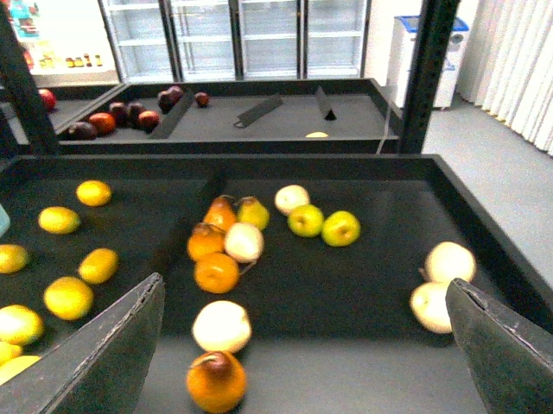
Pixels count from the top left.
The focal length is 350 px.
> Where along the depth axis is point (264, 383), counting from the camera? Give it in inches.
18.7 in, roughly.
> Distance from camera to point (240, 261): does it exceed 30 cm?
Yes
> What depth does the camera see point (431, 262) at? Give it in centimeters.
Depth: 60.8 cm.
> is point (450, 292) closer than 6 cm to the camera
No
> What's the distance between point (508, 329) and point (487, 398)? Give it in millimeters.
Straight line: 20 mm.
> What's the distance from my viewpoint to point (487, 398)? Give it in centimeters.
Roughly 8.2 cm from the viewpoint.
